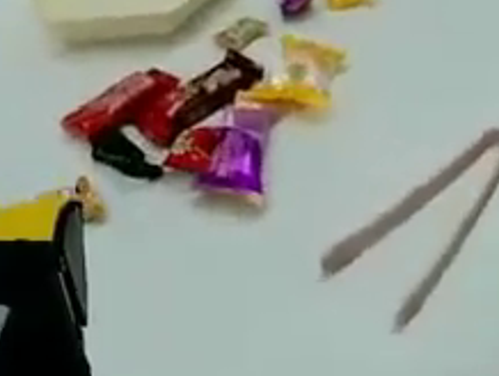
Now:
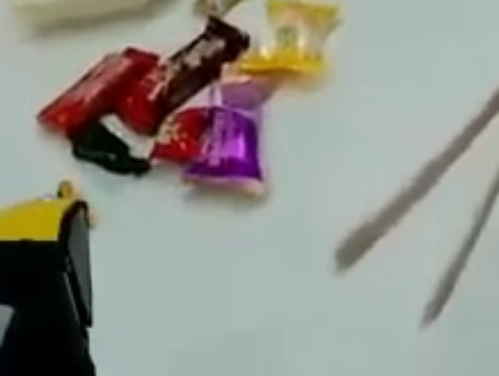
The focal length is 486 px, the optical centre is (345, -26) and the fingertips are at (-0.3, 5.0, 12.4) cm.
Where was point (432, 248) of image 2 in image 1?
[408, 267]
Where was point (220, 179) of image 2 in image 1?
[226, 190]
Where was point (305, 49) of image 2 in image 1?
[313, 85]
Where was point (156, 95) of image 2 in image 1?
[174, 112]
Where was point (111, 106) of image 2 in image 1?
[131, 118]
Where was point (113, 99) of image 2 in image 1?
[134, 112]
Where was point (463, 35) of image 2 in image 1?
[459, 84]
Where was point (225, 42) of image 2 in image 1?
[241, 72]
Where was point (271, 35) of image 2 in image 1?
[283, 70]
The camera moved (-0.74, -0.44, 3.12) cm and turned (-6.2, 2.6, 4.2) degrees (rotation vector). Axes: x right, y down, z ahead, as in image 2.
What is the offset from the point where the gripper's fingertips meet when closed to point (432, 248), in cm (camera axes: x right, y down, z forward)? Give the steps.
Match in image 1: (408, 267)
Lens distortion: too large to triangulate
Estimated depth ≈ 19.0 cm
Right of the camera ≈ 3.9 cm
Down from the camera ≈ 12.2 cm
From the fingertips = (right, down, depth) - fingertips = (3.9, 12.2, 19.0) - (-0.3, 5.0, 12.4) = (4.2, 7.2, 6.6) cm
Would closing now pinch that exact spot? no
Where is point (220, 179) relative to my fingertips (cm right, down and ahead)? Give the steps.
Match in image 1: (226, 190)
Lens distortion: too large to triangulate
Estimated depth ≈ 21.3 cm
Right of the camera ≈ -6.0 cm
Down from the camera ≈ 9.8 cm
From the fingertips = (right, down, depth) - fingertips = (-6.0, 9.8, 21.3) - (-0.3, 5.0, 12.4) = (-5.7, 4.8, 8.9) cm
Would closing now pinch that exact spot? no
